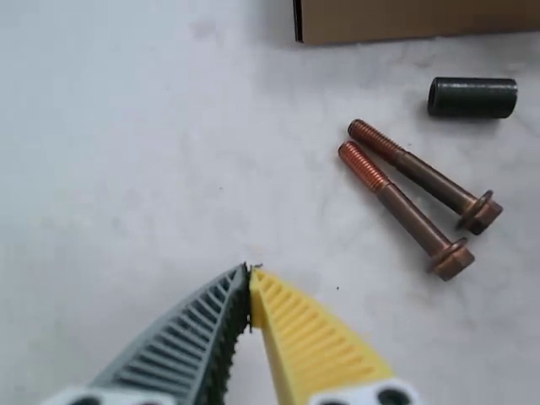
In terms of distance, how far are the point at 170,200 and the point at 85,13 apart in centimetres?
15.5

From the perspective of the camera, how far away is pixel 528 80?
0.187m

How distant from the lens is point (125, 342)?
16.7cm

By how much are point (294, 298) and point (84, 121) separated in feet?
0.553

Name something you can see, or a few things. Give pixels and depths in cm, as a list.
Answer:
- loose black sleeve [472, 97]: 17.5 cm

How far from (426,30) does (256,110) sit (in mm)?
100

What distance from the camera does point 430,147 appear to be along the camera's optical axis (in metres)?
0.181

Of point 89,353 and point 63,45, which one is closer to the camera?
point 89,353

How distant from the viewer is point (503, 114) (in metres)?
0.179

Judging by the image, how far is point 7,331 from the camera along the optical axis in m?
0.177

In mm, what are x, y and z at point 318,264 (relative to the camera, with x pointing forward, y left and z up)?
(167, -21, -26)

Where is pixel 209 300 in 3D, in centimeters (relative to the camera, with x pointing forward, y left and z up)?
(11.1, 1.8, -2.8)

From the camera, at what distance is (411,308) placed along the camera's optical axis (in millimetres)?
156

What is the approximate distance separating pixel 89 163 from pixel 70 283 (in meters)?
0.063

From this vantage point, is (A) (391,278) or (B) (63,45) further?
(B) (63,45)

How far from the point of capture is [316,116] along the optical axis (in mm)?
195

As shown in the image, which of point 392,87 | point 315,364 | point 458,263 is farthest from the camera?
point 392,87

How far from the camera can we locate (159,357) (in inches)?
3.43
